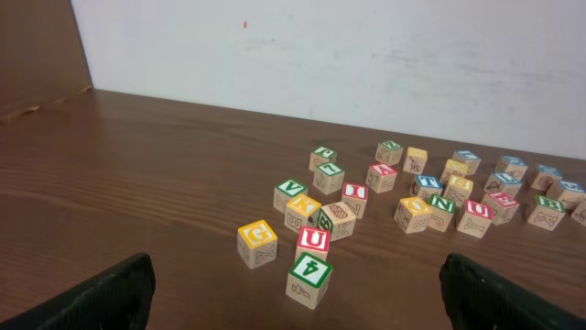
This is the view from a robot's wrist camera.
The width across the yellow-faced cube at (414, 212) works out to 0.044 m.
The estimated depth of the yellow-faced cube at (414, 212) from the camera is 0.342 m.
